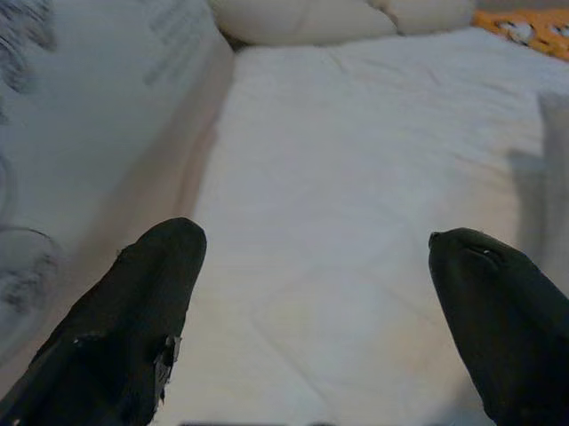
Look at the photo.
The Euclidean distance from the surface at (150,103) to the surface at (260,253) measures 212 mm.
The surface at (82,264) appears at a camera distance of 262 mm.
Comparing the surface at (533,397) with the surface at (341,156), the object at greater depth is the surface at (341,156).
From where the picture was taken, the surface at (410,338) is about 268 mm away.
The distance of the surface at (410,338) from the surface at (324,211) is about 164 mm.
The z-distance from the camera to the surface at (150,103) is 401 mm.
